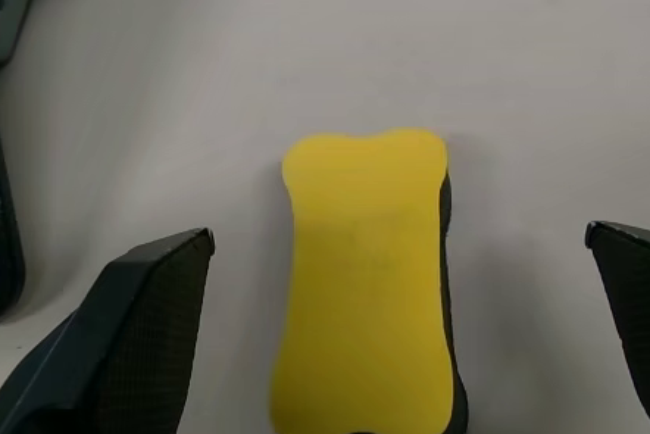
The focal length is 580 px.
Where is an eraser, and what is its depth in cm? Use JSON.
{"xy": [369, 293], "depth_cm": 10.7}
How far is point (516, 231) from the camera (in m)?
0.13
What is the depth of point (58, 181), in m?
0.15
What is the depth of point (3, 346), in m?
0.13
